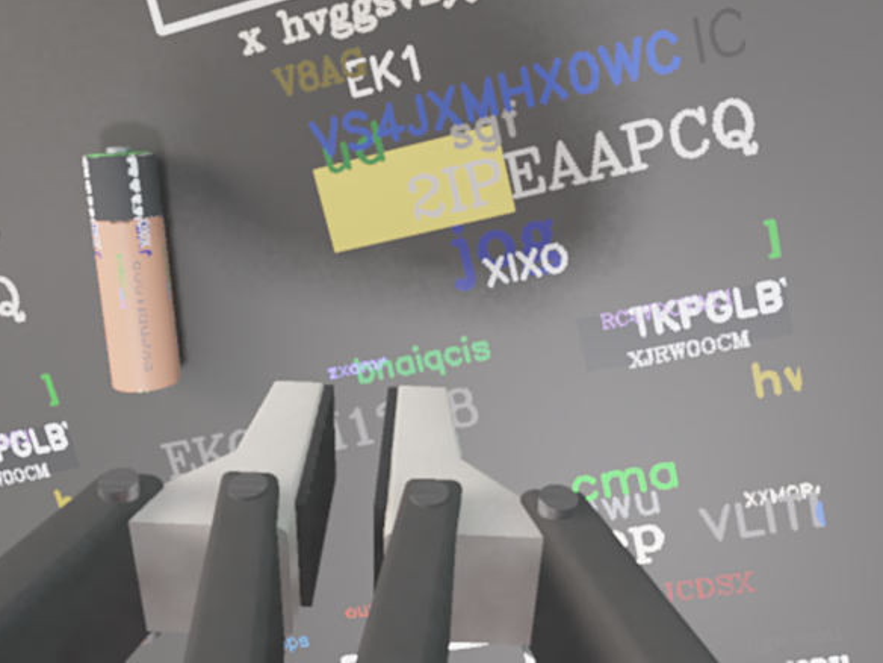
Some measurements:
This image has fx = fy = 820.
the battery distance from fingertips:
72 mm
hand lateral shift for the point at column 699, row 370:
right by 66 mm
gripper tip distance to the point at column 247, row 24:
92 mm
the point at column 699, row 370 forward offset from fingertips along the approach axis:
44 mm
